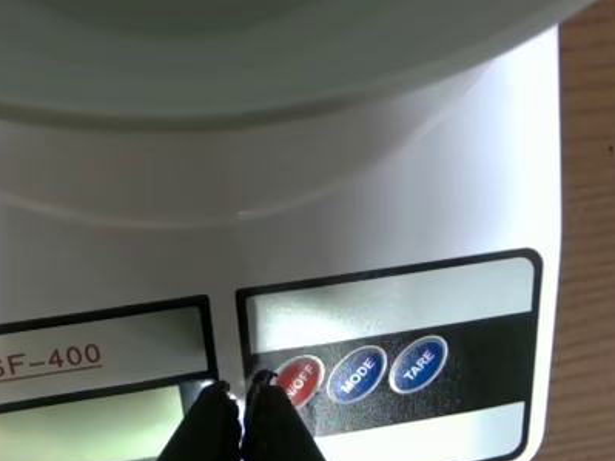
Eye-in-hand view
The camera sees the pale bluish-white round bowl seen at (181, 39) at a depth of 85 mm.
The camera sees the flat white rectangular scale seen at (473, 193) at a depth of 111 mm.
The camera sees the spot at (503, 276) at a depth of 116 mm.
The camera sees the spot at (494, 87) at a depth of 108 mm.
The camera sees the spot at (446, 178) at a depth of 109 mm.
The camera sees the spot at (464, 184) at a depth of 110 mm.
